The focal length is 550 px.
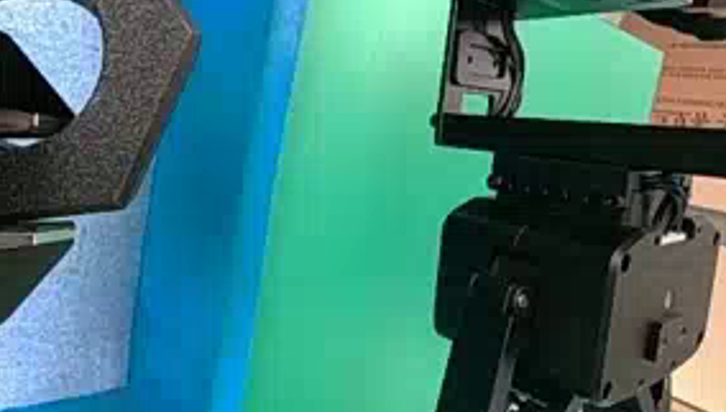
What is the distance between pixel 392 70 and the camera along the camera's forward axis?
462 mm

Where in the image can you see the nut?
(136, 80)

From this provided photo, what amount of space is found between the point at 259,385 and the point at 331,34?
0.917 ft

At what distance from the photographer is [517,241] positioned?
168mm

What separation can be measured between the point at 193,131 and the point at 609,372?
22.4 centimetres

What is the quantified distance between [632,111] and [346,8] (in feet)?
1.898

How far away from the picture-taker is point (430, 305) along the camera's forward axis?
0.581m

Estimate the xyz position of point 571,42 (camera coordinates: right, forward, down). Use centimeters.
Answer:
(23.9, 66.4, -19.1)

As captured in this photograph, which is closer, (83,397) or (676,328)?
(676,328)

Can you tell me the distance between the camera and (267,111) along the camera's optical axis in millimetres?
256

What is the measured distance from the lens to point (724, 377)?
200.7 cm

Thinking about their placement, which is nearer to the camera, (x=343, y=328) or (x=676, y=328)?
(x=676, y=328)

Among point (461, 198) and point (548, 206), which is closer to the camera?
point (548, 206)

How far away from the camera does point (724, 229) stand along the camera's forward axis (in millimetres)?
2047

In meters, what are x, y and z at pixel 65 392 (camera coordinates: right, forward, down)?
(-0.178, 0.316, 0.112)

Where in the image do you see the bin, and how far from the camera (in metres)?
[246,175], 0.260 metres

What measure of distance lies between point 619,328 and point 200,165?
8.22 inches

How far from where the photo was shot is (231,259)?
26.8cm

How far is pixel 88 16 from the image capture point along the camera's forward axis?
0.890ft
